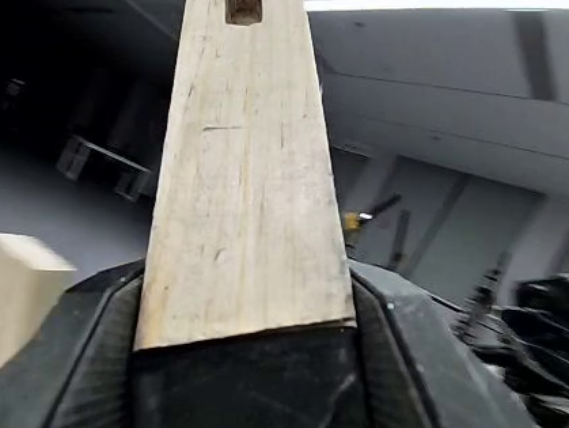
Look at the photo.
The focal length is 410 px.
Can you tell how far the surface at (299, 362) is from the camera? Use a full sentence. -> The surface at (299, 362) appears at a camera distance of 7.1 centimetres.
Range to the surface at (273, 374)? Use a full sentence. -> In camera coordinates, the surface at (273, 374) has a depth of 7.0 centimetres.
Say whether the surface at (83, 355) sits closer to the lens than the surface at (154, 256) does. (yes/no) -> Yes
